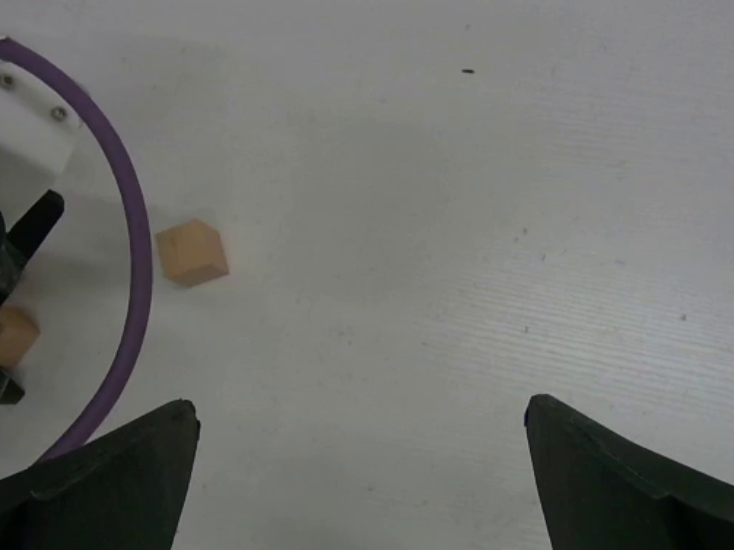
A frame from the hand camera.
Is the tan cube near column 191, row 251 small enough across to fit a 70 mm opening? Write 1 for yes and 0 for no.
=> 1
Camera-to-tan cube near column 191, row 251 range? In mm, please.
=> 343
